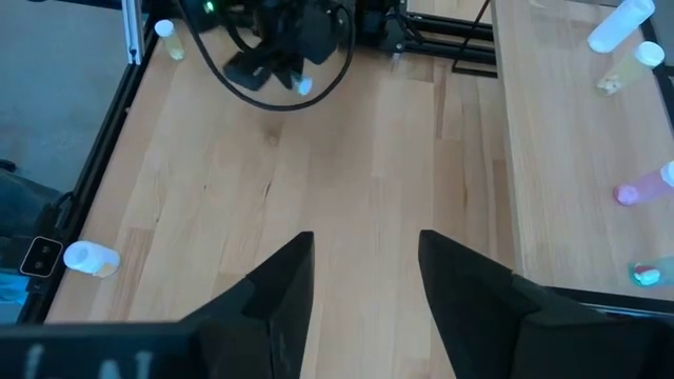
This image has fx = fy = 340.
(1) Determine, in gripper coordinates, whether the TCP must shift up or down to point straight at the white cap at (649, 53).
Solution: up
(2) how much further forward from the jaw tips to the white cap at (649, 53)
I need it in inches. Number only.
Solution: 11.3
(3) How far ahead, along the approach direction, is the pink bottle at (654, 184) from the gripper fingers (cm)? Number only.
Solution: 20.3
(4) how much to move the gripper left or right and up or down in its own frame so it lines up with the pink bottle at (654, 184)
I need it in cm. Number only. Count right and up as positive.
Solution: (+29.1, -5.5)
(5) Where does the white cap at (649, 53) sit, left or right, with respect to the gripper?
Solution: right
